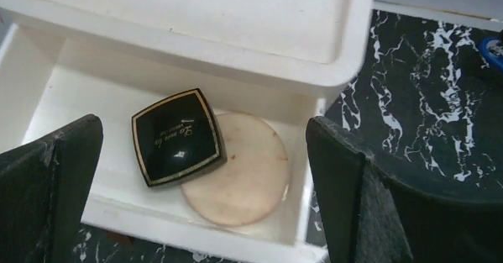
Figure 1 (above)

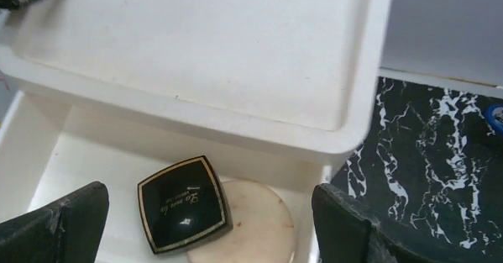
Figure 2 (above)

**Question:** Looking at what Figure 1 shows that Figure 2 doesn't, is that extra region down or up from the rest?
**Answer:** down

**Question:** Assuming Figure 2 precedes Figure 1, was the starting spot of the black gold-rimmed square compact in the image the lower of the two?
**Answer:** yes

